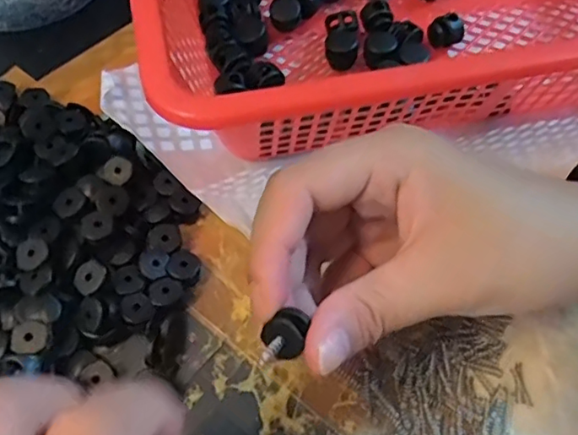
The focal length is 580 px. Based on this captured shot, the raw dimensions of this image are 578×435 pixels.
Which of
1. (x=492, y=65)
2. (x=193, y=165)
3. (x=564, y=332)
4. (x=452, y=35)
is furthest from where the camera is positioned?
(x=452, y=35)

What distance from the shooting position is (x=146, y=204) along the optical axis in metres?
0.257

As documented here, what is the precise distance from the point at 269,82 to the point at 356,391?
15.1 cm

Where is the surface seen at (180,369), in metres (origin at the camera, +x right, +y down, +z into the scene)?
(-0.042, 0.060, 0.231)

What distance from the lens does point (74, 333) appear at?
227 mm

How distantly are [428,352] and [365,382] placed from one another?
1.08 inches

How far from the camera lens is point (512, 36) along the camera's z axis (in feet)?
1.055

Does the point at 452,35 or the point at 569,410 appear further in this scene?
the point at 452,35

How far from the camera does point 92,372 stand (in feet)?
0.720

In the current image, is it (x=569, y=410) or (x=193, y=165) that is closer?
(x=569, y=410)

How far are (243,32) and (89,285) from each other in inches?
5.94

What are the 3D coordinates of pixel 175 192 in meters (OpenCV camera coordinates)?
(-0.050, -0.011, 0.258)

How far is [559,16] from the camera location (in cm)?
32.9

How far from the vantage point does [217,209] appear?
0.257 m

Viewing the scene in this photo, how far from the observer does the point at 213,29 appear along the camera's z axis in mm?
302

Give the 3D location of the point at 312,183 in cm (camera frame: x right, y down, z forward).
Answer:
(0.7, -1.1, 18.1)

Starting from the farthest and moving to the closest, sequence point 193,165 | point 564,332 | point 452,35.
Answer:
1. point 452,35
2. point 193,165
3. point 564,332

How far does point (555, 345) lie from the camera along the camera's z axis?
235 mm

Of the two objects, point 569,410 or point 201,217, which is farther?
point 201,217

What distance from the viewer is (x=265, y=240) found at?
17.6 centimetres

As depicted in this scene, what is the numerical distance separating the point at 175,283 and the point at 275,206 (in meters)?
0.079

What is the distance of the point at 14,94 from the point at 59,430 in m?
0.215

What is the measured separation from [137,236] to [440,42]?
0.186 m
